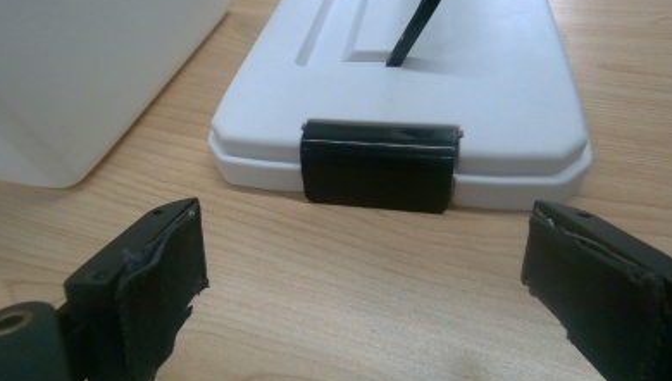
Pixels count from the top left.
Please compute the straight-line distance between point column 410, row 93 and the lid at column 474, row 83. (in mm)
31 millimeters
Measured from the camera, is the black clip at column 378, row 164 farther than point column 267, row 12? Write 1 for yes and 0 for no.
0
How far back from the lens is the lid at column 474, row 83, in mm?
181 millimeters
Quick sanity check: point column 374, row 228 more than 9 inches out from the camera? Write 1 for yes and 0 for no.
0
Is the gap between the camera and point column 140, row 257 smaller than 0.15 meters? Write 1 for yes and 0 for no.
1
